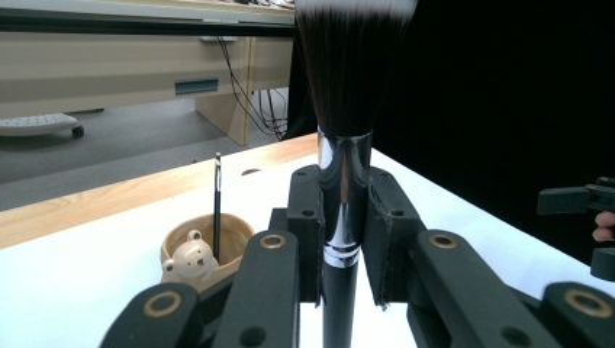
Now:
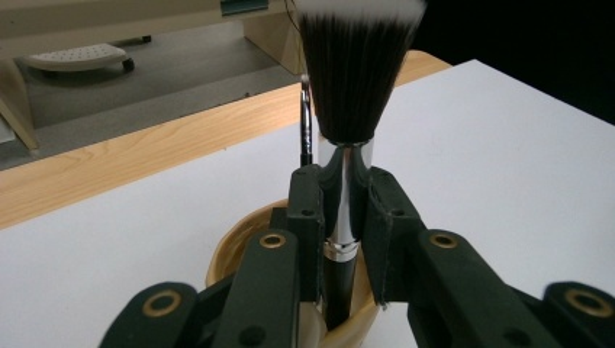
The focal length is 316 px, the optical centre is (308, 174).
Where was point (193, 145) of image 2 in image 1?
[148, 196]
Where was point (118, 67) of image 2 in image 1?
[66, 133]
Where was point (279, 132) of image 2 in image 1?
[212, 187]
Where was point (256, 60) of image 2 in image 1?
[205, 131]
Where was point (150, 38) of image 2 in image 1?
[102, 109]
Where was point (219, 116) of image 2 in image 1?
[169, 176]
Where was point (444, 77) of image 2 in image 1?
hidden
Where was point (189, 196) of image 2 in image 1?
[145, 226]
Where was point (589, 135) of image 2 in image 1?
[419, 190]
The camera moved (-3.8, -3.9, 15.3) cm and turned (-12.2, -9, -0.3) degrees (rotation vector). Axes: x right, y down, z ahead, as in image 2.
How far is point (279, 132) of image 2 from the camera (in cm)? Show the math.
Same point in image 1: (212, 187)
Lens distortion: small
With the camera's turn undone = (212, 187) rotated by (12.2, 9, 0.3) degrees = (263, 119)
Shift in x = 263 - 279 = -16 px
Pixels from centre = 263 - 308 = -45 px
Depth = (focal length * move right - pixels from centre * move ahead) / shift = (316 * (-3.8) - (-45) * 15.3) / (-16) = (-1200.8 - (-688.5)) / (-16) = -512.3 / (-16) = 32.0 cm
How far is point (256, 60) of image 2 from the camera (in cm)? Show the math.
Same point in image 1: (205, 131)
Lens distortion: small
With the camera's turn undone = (205, 131) rotated by (12.2, 9, 0.3) degrees = (254, 62)
Shift in x = 254 - 256 = -2 px, too small to triangulate
Depth by eye ≈ 176.3 cm
